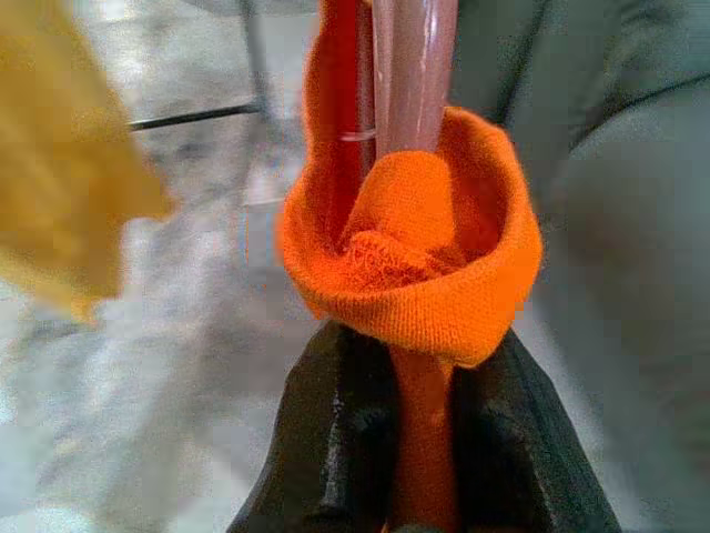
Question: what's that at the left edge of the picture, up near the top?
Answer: a blurry yellow piece of fabric

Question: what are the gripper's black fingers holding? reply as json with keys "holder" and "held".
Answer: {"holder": "black gripper fingers", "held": "orange knit fabric"}

Question: camera to the point at (x=412, y=250) distance pls
Tell me briefly.
Answer: About 67 millimetres from the camera.

Question: Report the depth value at the point at (x=591, y=113). Answer in a sentence.
Answer: It's roughly 519 millimetres from the lens.

Question: Which sits further from the lens, the point at (x=494, y=224) or the point at (x=36, y=476)? Tell me briefly.
Answer: The point at (x=36, y=476).

Question: How far does the point at (x=354, y=285) lie from the point of view of this shot? Tell me briefly.
Answer: Roughly 68 millimetres from the viewpoint.

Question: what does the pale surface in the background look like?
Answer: it's a blurry, mottled grey and white surface.

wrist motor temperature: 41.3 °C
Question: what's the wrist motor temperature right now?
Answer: 41.3 °C

